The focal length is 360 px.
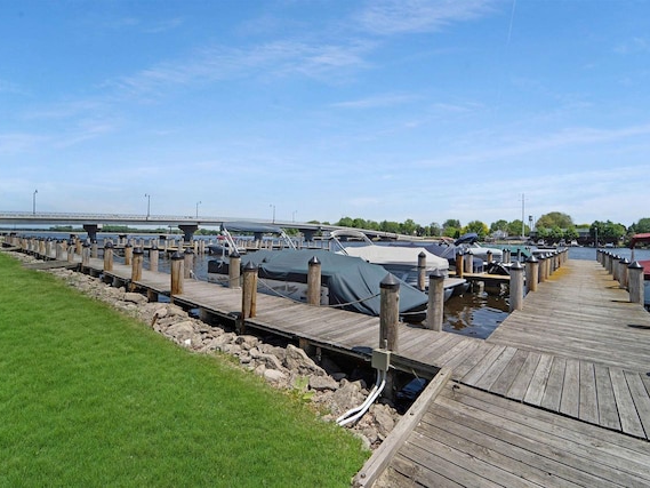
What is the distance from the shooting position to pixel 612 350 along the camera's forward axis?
5.78 metres

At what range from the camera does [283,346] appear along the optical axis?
7.71 meters

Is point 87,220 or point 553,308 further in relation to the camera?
point 87,220

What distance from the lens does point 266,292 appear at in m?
11.3

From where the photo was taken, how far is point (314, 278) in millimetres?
9227

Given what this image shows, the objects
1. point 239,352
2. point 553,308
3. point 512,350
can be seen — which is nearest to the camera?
point 512,350

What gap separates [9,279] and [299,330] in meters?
12.3

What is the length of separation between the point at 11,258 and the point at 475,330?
2960cm

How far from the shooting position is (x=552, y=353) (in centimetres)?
565

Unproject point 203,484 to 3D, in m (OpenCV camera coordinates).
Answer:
(-0.96, 1.91, 2.91)

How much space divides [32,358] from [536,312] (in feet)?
32.9

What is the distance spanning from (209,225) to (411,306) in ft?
210

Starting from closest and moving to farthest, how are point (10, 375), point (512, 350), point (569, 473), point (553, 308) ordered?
point (569, 473) → point (10, 375) → point (512, 350) → point (553, 308)

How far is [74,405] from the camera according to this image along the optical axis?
400cm

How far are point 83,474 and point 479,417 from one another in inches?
143

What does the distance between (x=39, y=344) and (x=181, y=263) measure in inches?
227

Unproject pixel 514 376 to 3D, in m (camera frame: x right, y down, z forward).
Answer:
(2.51, 1.76, 4.66)

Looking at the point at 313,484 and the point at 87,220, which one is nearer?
the point at 313,484

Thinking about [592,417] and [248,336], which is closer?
[592,417]

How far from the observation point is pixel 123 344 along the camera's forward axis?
6166 millimetres

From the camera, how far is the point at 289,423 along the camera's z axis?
387 centimetres

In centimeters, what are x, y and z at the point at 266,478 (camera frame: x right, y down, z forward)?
(-47, 192, 298)

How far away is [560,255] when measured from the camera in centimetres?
2394
